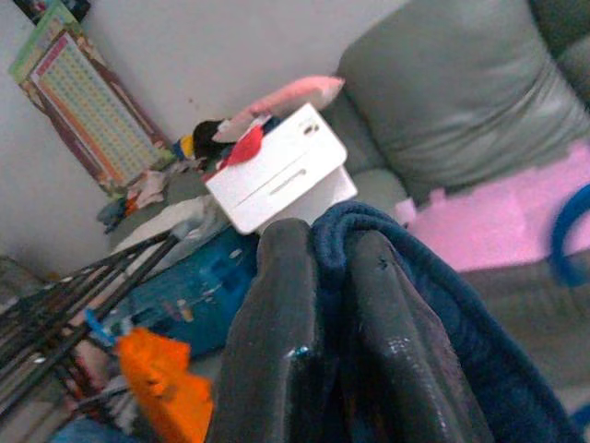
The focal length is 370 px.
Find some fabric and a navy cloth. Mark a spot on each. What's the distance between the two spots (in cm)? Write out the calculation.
Fabric: pixel (318, 89), depth ≈ 107.2 cm
Navy cloth: pixel (523, 411), depth ≈ 11.3 cm
Difference across the image ≈ 44.2 cm
Depth difference = 107.2 - 11.3 = 95.9 cm
Distance = √(difference across the image² + depth difference²) = √(44.2² + 95.9²) = 105.6 cm
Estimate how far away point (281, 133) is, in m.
1.025
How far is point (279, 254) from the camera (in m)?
0.075
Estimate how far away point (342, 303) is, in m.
0.075
